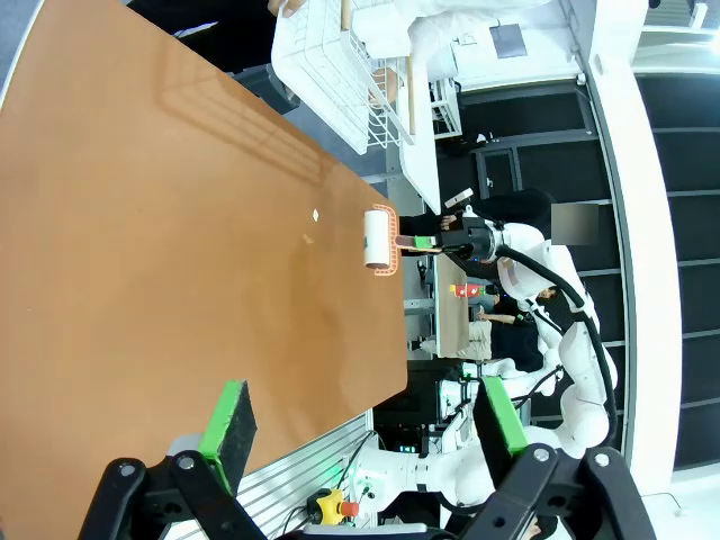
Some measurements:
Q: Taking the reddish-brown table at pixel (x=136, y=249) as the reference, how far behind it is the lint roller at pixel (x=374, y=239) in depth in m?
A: about 0.359 meters
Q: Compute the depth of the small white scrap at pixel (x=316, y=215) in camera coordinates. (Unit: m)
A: about 0.804 meters
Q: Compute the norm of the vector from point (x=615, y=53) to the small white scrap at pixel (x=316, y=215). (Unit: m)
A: about 3.627 meters
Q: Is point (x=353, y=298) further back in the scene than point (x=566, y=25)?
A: no
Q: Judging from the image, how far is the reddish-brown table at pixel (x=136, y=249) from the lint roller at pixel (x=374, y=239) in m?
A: about 0.451 meters
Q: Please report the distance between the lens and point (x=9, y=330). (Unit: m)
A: about 0.250 meters
